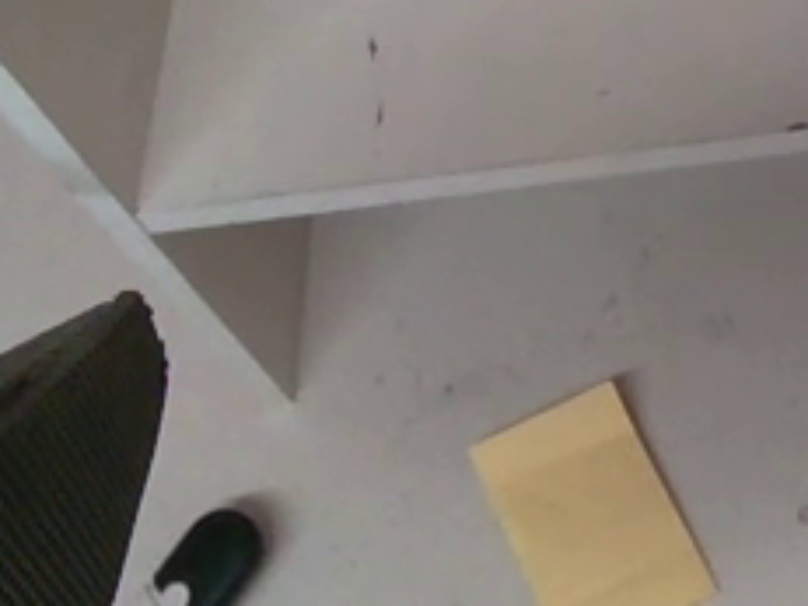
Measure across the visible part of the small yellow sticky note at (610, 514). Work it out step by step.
Actual size ≈ 5.0 cm
Opposite edges: (518, 558), (664, 489)
Size in pixels = √((664 − 518)² + (558 − 489)²) = 161 px
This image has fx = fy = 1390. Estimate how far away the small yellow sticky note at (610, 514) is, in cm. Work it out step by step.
Depth = focal length × actual size / size in pixels = 1390 × 5.0 / 161 = 43.2 cm
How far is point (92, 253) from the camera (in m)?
0.532
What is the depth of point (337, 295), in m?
0.501
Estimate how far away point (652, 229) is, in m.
0.492
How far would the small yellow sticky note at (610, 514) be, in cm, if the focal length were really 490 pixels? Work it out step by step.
Depth = focal length × actual size / size in pixels = 490 × 5.0 / 161 = 15.2 cm
